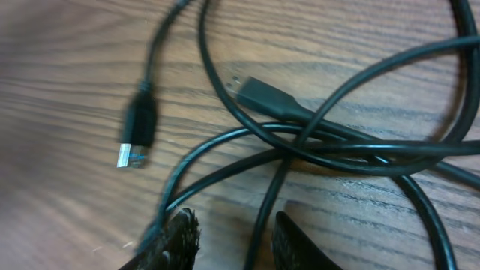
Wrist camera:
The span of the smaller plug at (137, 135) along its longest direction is 2.0 inches.
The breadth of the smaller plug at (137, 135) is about 0.7 inches.
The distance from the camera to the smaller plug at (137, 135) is 5.3 inches.
